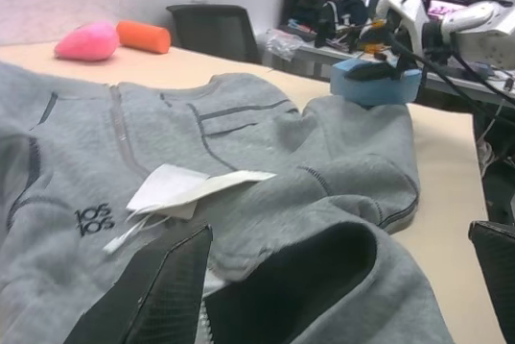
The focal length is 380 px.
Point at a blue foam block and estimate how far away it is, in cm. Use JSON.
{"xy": [387, 91], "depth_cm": 48.1}
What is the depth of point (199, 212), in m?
0.252
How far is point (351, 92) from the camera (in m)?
0.490
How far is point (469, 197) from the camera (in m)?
0.384
